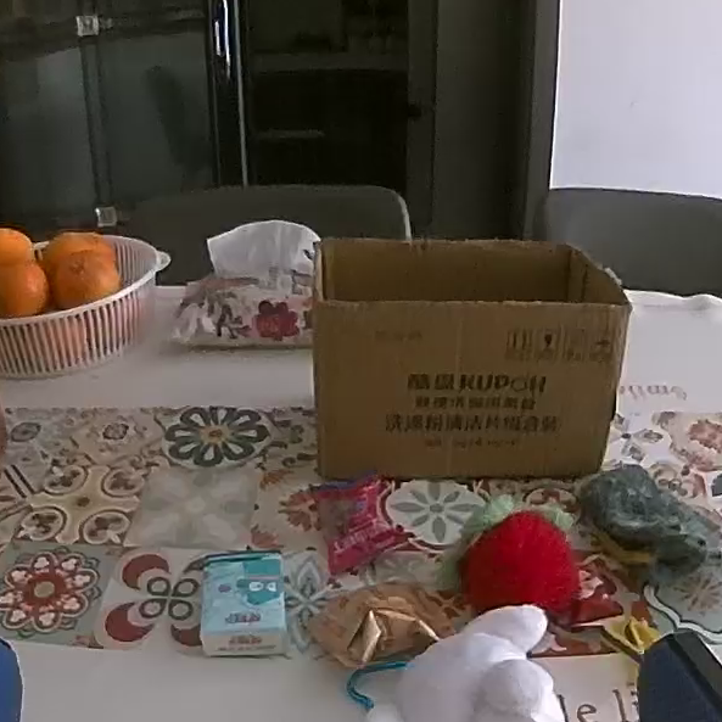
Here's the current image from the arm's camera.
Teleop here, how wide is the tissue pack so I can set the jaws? 5.4 centimetres.
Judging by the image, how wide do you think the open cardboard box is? 23.4 centimetres.
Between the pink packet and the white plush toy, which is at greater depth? The pink packet.
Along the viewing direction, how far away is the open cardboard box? 53.5 centimetres.
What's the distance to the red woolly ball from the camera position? 44.5 centimetres.
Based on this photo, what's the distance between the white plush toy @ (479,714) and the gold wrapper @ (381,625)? 9.2 centimetres.
